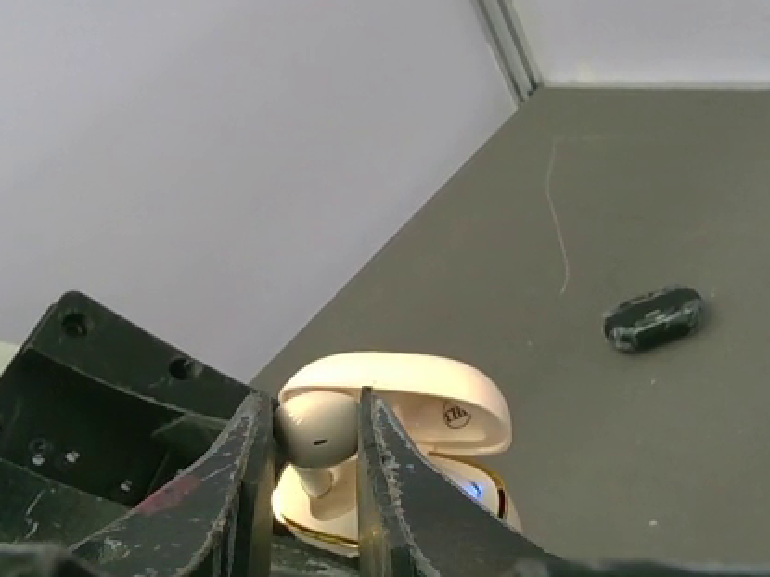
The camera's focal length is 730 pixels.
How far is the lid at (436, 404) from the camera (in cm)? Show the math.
Physical span ~ 4.5 cm
Opposite edges: (311, 362), (510, 429)
Span in pixels = sqrt((510 - 311)**2 + (429 - 362)**2) = 210 px
Depth = focal length * physical span / span in pixels = 730 * 4.5 / 210 = 15.6 cm
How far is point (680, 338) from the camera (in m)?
0.502
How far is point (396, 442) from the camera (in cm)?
11.5
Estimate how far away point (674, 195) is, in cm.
60.8
